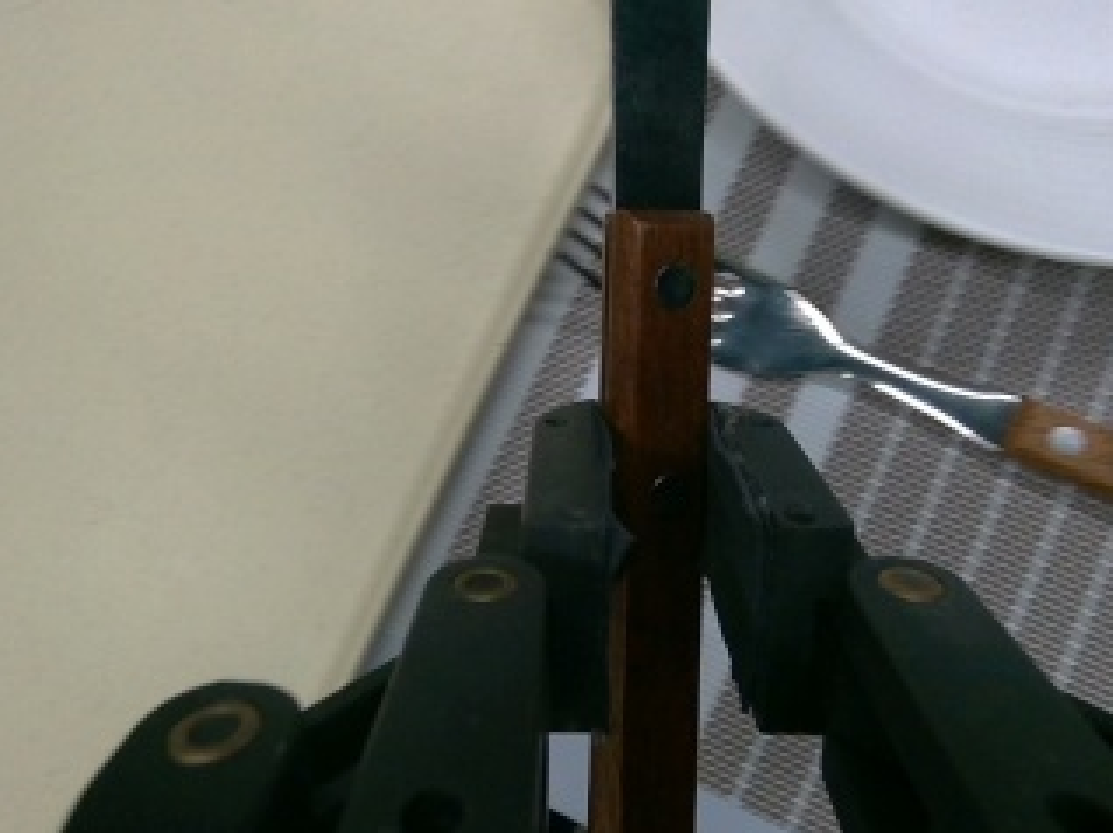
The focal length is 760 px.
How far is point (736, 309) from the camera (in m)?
0.173
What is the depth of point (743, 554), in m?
0.079
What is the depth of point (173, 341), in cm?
18.3
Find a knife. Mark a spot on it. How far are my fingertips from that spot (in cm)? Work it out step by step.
Where the fingertips would meet: pixel (646, 477), depth ≈ 11.2 cm
Knife: pixel (656, 243), depth ≈ 8.6 cm
Forward = object depth - fingertip depth = 8.6 - 11.2 = -2.6 cm
Right of the fingertips ≈ -0.1 cm
Down from the fingertips ≈ -2.8 cm
Distance = sqrt(forward^2 + right^2 + down^2) = sqrt((-2.6)^2 + (-0.1)^2 + (-2.8)^2) = 3.8 cm
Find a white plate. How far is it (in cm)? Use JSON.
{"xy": [1097, 131], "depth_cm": 15.5}
